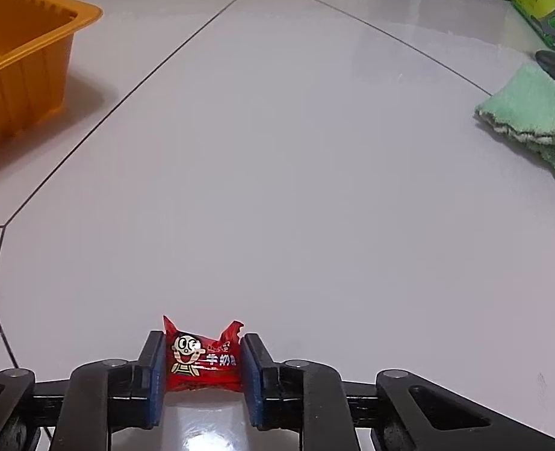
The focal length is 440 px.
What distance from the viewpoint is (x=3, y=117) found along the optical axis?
23.1cm

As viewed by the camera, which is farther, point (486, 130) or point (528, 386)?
point (486, 130)

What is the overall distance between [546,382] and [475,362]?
42 mm

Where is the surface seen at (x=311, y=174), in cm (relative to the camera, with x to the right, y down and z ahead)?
(1.9, -2.8, 24.6)

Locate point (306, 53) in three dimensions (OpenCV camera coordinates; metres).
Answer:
(0.026, -0.133, 0.336)

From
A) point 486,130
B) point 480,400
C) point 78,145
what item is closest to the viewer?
point 480,400

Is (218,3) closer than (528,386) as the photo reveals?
No

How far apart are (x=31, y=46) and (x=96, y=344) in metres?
0.162

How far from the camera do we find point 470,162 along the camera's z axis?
0.267m

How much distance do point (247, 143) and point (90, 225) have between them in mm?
102

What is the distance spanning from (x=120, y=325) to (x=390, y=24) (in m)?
0.362

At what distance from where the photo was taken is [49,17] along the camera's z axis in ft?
0.821

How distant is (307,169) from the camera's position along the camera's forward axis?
0.249 m

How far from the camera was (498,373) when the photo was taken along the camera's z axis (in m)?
0.178

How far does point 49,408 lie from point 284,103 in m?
0.247

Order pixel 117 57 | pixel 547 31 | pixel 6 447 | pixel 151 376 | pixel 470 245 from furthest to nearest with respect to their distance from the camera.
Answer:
pixel 547 31 > pixel 117 57 > pixel 470 245 > pixel 151 376 > pixel 6 447

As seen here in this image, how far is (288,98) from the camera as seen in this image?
0.293 m

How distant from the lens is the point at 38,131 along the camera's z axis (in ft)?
0.846

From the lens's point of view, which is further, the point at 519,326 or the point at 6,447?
the point at 519,326

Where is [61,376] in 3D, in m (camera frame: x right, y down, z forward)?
(-0.086, 0.062, 0.161)

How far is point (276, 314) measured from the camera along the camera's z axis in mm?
190

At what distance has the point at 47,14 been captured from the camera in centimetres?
24.9

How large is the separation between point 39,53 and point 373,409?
9.50 inches
